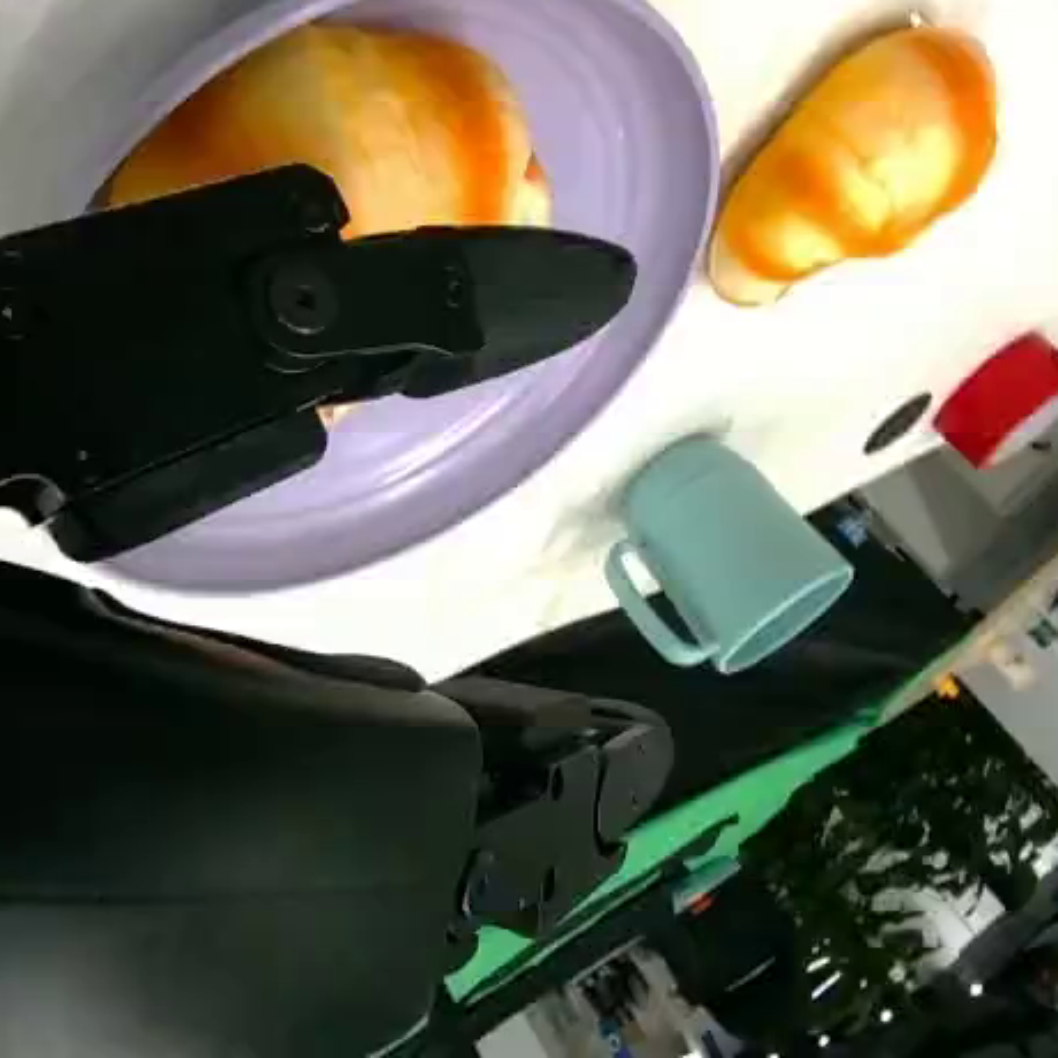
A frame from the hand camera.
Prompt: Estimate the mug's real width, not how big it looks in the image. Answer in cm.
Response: 11.4cm

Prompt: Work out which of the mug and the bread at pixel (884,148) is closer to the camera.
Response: The bread is nearer.

